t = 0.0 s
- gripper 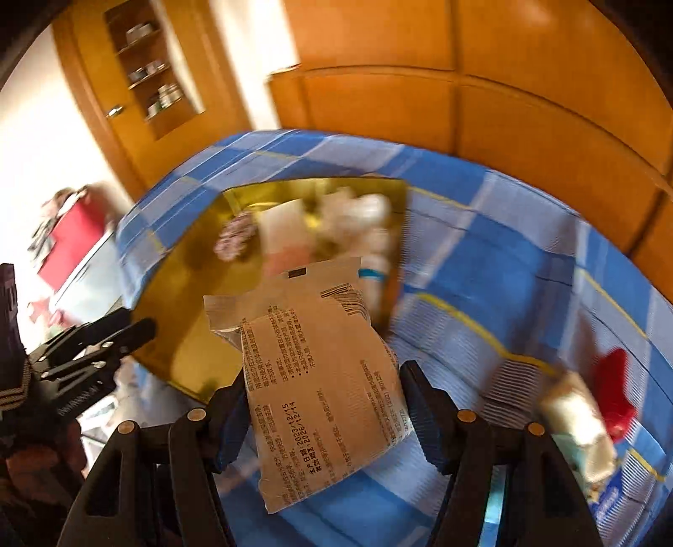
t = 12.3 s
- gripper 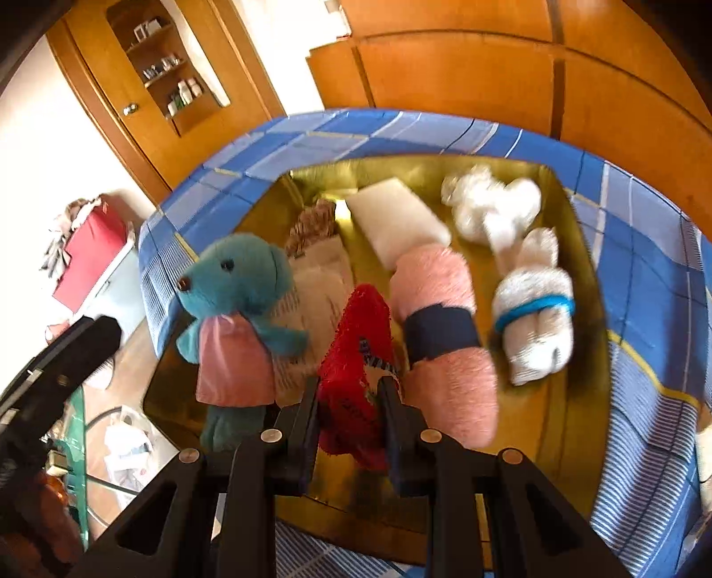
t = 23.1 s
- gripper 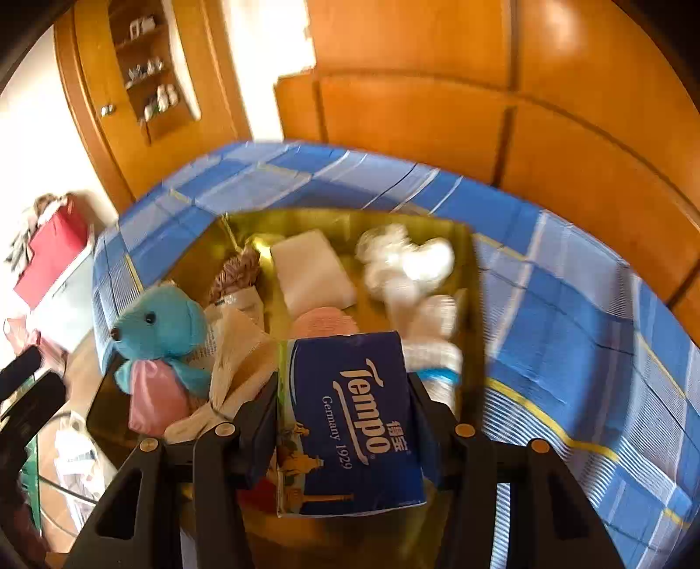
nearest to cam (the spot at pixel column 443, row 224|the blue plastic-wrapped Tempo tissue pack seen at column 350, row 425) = blue plastic-wrapped Tempo tissue pack seen at column 350, row 425
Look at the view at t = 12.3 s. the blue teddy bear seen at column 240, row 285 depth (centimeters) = 14.7
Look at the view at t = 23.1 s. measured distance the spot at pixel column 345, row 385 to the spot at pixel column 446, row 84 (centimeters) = 42.8
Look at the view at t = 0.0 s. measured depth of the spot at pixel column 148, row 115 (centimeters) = 145.2
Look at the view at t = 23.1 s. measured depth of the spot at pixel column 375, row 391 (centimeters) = 9.6
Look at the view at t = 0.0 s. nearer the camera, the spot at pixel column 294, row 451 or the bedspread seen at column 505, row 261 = spot at pixel column 294, row 451
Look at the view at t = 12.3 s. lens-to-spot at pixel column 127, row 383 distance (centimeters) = 102.8
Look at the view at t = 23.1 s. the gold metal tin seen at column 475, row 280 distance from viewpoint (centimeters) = 17.4
